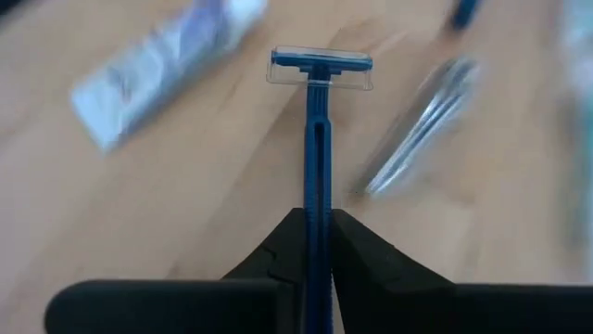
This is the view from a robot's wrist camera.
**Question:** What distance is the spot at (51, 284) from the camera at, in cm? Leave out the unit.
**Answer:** 11

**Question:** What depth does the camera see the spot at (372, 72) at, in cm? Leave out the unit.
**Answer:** 15

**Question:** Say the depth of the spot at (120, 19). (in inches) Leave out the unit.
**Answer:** 6

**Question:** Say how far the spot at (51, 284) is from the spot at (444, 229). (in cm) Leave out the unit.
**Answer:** 15

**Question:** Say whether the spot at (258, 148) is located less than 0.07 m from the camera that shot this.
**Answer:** no

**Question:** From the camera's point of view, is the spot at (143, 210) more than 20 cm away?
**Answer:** no

